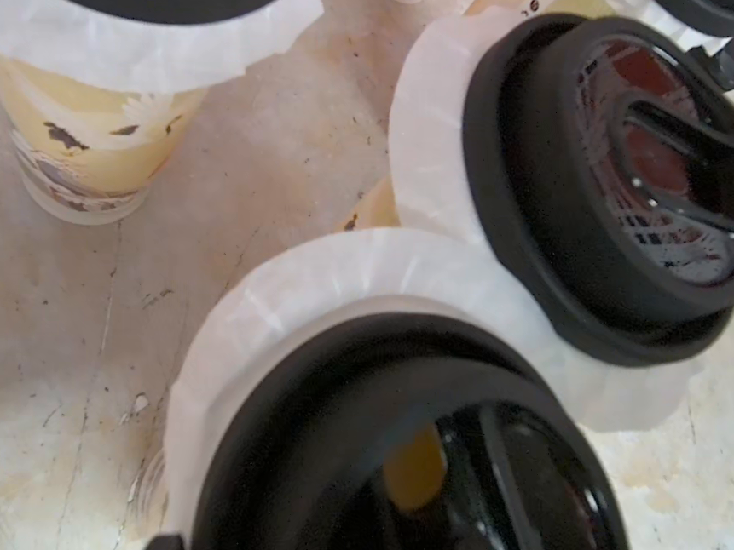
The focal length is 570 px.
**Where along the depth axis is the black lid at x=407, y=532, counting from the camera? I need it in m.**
Roughly 0.091 metres

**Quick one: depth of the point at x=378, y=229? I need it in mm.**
Roughly 110 millimetres

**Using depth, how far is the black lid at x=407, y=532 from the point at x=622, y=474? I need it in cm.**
Roughly 32.9 centimetres

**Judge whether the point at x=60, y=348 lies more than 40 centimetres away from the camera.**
No

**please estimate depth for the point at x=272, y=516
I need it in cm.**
Roughly 8.4 centimetres

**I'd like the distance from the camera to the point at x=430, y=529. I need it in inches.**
Roughly 3.6 inches

